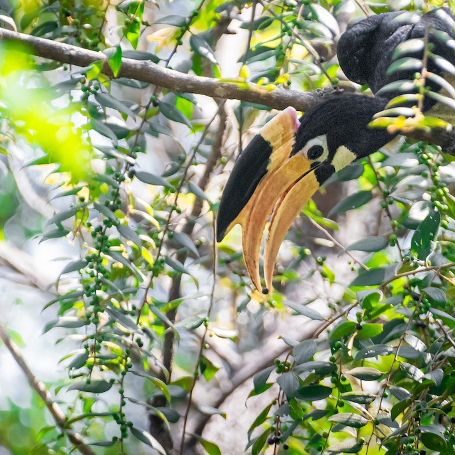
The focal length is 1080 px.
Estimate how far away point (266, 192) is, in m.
1.86
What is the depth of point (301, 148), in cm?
188.7
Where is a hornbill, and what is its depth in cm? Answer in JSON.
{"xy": [351, 136], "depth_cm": 193.1}
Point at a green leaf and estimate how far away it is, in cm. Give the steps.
Location: (425, 235)
Opposite edges: (416, 256), (436, 210)
Span in pixels = √((436 − 416)² + (256 − 210)²) = 50 px
Actual span ≈ 7.3 cm
Depth = focal length × actual span ÷ span in pixels = 1080 × 7.3 ÷ 50 = 157.7 cm
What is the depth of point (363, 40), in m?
2.15
